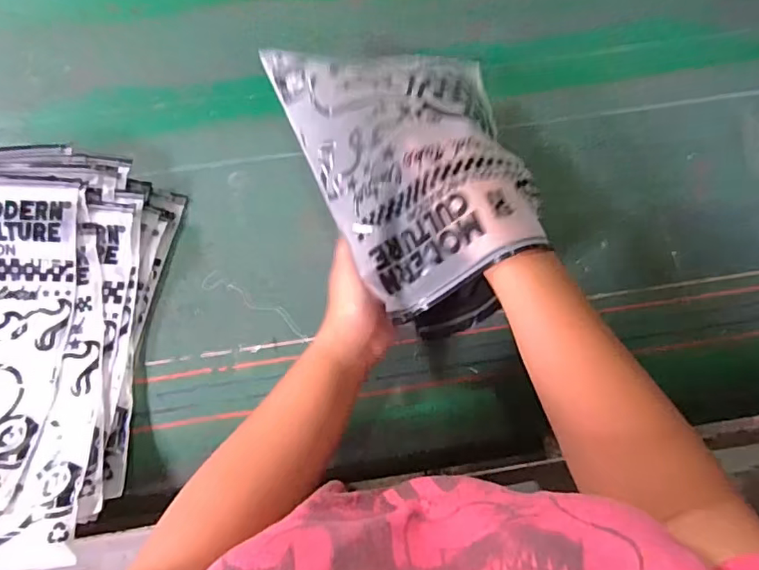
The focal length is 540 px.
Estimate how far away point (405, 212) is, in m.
0.43
